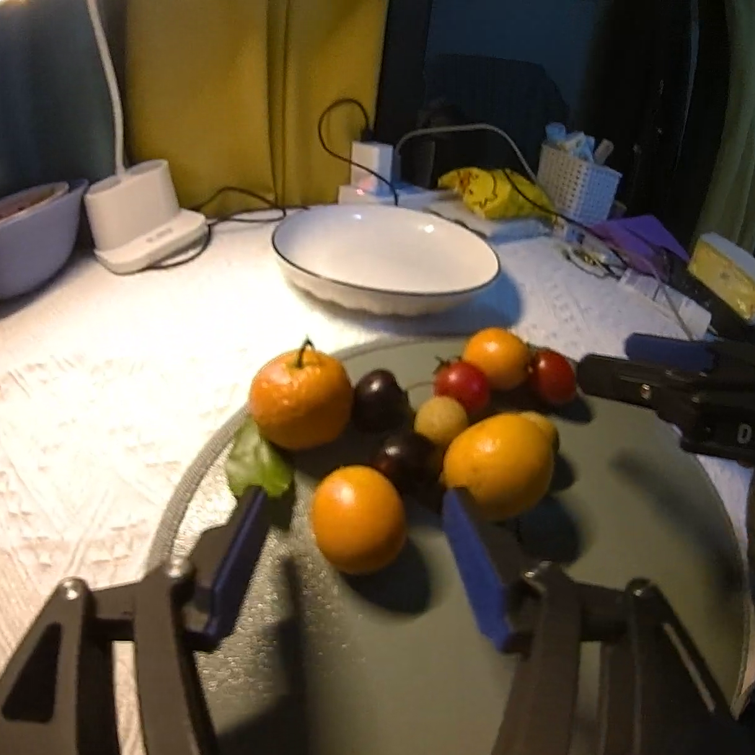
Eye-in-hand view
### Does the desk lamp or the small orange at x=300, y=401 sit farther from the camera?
desk lamp

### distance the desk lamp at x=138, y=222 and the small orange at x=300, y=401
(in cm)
28.3

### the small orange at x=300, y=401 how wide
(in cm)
4.2

